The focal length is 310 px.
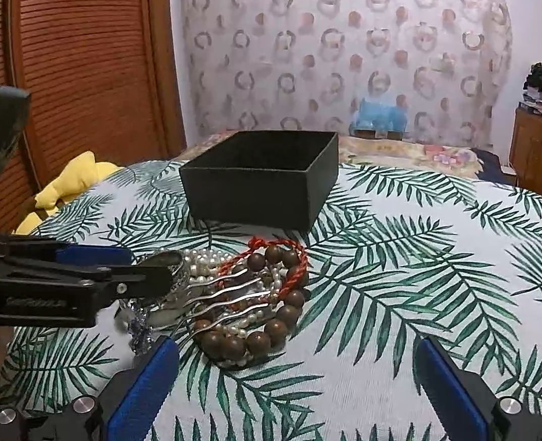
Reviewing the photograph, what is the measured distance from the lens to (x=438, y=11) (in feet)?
4.799

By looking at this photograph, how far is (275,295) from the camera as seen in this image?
7.47 inches

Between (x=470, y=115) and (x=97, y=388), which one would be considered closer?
(x=97, y=388)

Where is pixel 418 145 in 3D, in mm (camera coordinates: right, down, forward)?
(685, -373, 1329)

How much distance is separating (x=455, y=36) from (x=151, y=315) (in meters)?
2.210

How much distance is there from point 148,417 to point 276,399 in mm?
82

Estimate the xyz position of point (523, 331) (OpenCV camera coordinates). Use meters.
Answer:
(0.164, 0.068, 0.143)

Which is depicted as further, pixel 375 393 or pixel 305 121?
pixel 305 121

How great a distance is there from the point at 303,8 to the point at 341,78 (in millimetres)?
576

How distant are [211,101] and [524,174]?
7.505ft

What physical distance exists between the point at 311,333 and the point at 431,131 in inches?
82.74

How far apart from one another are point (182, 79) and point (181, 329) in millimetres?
2490

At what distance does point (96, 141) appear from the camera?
1.049m

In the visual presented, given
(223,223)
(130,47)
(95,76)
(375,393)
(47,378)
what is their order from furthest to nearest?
(130,47) → (95,76) → (223,223) → (47,378) → (375,393)

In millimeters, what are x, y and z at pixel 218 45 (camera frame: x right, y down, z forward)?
(-413, -1315, 2050)

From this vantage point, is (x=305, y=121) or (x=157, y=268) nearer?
(x=157, y=268)

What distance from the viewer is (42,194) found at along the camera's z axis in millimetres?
620

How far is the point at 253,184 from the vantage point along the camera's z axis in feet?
0.870

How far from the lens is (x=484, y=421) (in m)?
0.053

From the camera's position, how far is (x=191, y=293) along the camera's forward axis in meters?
0.204

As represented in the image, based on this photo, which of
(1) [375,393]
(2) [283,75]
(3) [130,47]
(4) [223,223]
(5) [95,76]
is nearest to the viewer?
(1) [375,393]

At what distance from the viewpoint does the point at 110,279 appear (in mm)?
141

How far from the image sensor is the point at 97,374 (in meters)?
0.161
